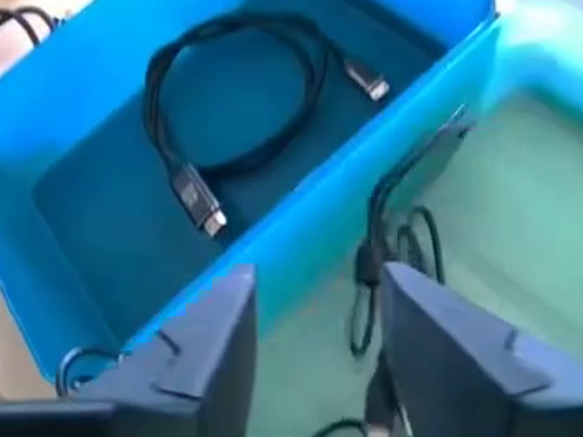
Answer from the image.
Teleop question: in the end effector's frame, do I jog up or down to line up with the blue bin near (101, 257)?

Shift down.

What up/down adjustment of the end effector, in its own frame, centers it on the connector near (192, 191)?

Shift 4.6 centimeters down.

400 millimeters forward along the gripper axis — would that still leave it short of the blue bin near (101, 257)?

No.

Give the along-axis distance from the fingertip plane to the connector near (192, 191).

The connector near (192, 191): 17.6 centimeters.

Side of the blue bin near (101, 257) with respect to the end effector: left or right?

Left, I think.

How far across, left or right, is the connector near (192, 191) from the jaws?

5.5 centimeters left, more or less.

